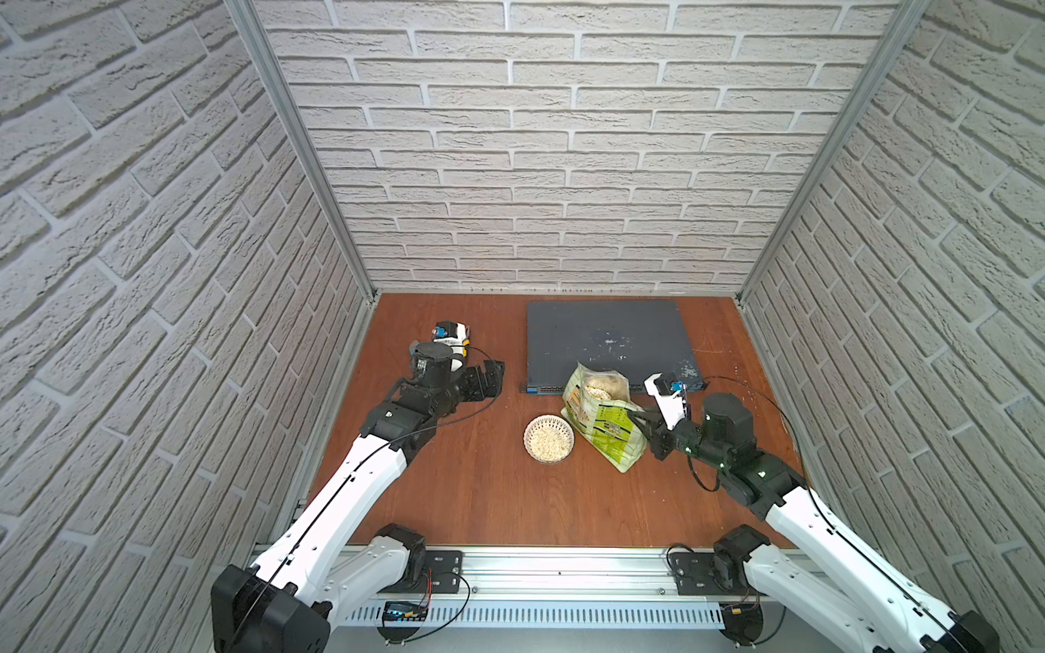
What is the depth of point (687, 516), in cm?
83.1
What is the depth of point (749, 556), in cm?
64.0
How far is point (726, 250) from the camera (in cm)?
114.7
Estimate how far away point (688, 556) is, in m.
0.770
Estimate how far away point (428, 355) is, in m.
0.573
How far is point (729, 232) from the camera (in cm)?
109.8
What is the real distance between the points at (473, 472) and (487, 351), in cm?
33.4
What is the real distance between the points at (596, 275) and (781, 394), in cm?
61.3
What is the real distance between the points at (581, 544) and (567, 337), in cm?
49.8
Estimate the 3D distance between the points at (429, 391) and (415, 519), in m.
0.400
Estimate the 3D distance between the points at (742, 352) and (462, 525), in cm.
85.0
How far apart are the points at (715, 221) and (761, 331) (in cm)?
38.1
